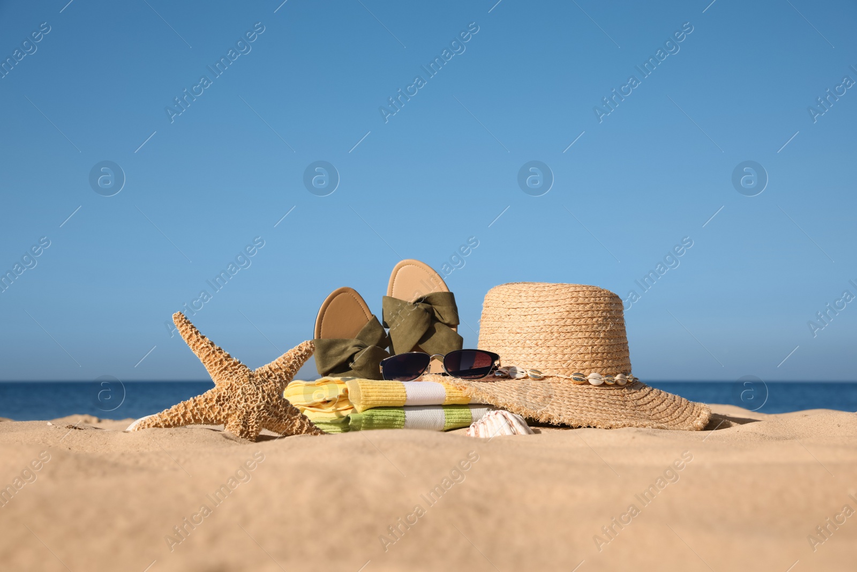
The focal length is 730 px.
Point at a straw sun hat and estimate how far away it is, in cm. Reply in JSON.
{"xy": [568, 351], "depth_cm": 89.4}
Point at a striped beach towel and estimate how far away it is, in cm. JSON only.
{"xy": [418, 417], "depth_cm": 78.3}
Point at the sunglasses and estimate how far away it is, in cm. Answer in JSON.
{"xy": [449, 362], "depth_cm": 89.0}
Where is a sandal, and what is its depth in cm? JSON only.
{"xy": [420, 310], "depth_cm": 99.4}
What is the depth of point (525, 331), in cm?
91.3
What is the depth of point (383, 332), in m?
1.008
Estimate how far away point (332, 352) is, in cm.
94.5
